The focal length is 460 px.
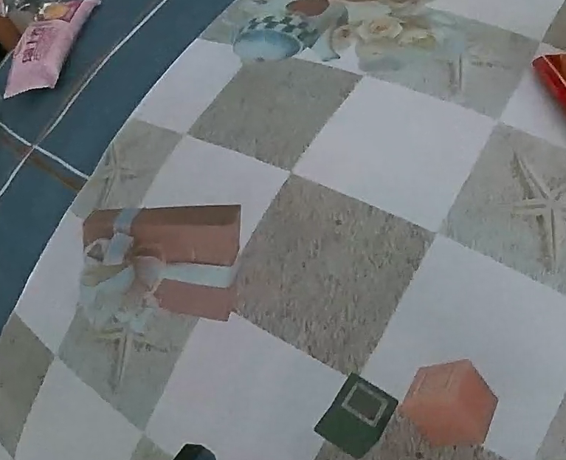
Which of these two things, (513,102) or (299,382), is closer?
(299,382)

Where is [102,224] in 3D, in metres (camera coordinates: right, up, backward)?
(-0.091, 0.007, -0.217)

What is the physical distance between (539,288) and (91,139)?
24.5cm

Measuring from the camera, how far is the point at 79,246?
21.7 cm

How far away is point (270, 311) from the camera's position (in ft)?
0.55

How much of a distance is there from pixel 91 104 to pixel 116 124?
40mm

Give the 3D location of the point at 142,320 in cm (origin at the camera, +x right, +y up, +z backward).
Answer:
(-6.1, -3.5, -18.5)

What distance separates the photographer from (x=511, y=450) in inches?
4.70

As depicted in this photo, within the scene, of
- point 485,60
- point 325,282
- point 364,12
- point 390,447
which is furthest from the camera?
point 364,12

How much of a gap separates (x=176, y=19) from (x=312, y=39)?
112 millimetres

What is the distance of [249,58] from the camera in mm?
236

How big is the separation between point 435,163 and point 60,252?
18.8 centimetres

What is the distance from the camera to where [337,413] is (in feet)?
0.47

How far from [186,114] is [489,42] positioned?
0.509 ft

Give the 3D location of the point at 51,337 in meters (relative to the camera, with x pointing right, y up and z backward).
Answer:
(-0.117, -0.045, -0.200)

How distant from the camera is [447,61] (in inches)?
7.74

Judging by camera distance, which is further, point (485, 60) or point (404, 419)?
point (485, 60)

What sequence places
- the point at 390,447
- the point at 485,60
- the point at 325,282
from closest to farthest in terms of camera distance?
the point at 390,447 → the point at 325,282 → the point at 485,60

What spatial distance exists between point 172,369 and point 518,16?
0.780ft

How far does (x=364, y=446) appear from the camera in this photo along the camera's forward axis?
136 mm

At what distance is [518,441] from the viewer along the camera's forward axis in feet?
0.39

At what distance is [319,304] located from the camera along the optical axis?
163 millimetres

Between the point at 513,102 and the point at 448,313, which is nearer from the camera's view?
the point at 448,313
